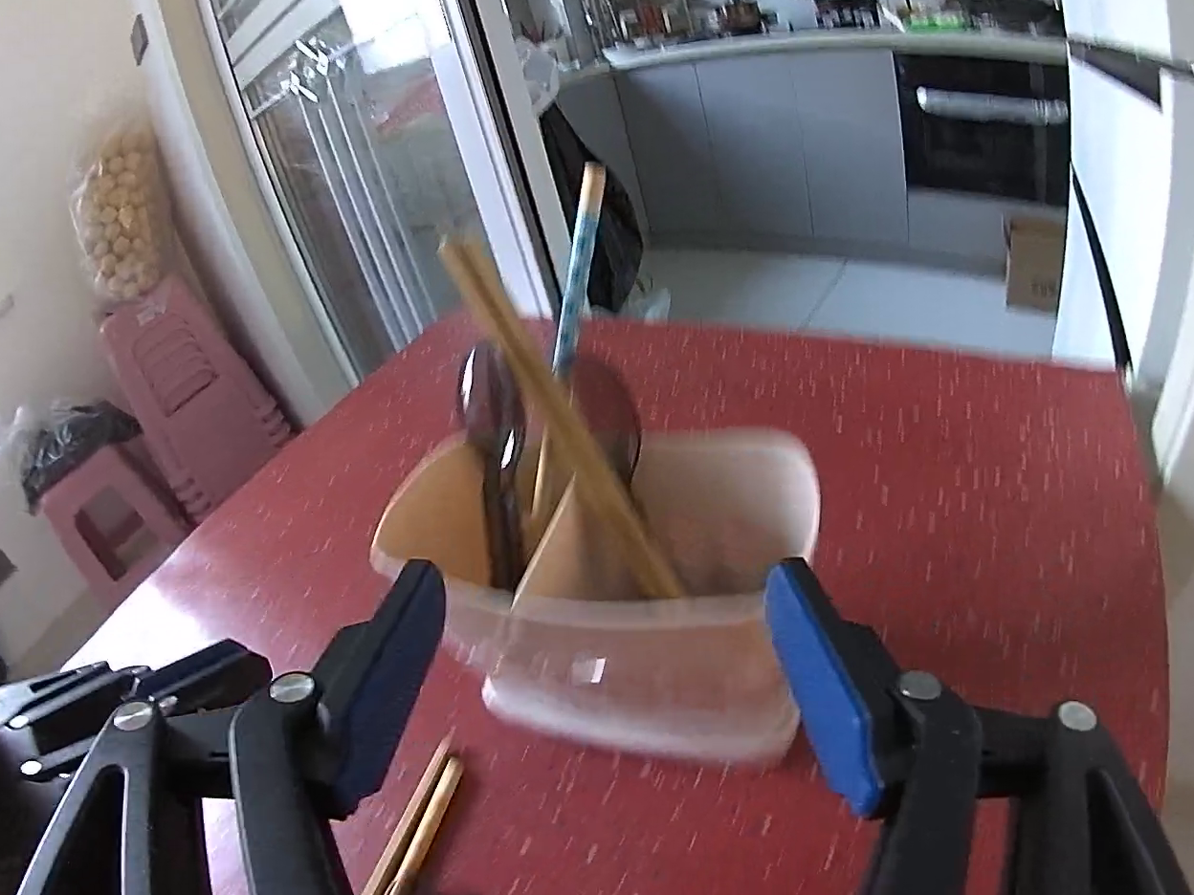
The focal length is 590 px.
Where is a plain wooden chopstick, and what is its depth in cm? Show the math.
Location: (600, 491)
Edge pixels: (453, 242), (663, 596)
Apparent size = √((663 - 453)² + (596 - 242)²) = 412 px
Real size ≈ 15.6 cm
Distance = focal length · real size / apparent size = 590 · 15.6 / 412 = 22.3 cm
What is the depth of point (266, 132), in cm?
84.2
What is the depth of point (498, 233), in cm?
63.0
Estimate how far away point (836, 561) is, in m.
0.300
